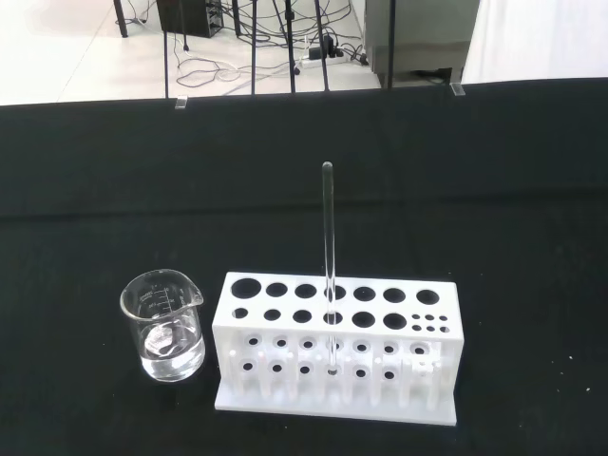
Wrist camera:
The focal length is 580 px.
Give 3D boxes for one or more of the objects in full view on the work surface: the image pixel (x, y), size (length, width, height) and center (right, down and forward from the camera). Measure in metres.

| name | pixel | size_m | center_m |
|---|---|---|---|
| white test tube rack | [392, 352] | [0.224, 0.099, 0.089] | [0.031, 0.116, 0.564] |
| glass beaker | [160, 306] | [0.072, 0.069, 0.099] | [-0.136, 0.098, 0.584] |

